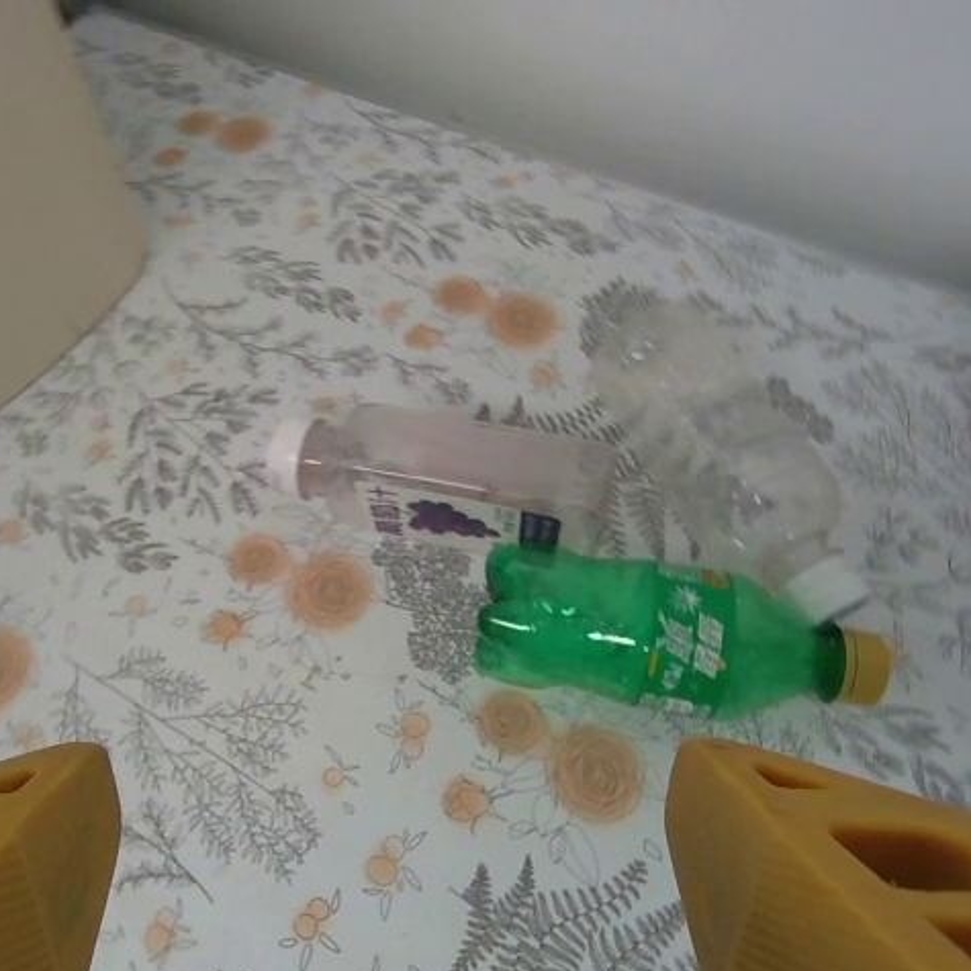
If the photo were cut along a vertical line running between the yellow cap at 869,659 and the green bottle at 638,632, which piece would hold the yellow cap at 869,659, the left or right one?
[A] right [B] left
A
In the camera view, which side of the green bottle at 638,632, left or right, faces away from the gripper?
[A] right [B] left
A
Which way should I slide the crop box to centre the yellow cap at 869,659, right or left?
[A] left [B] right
B
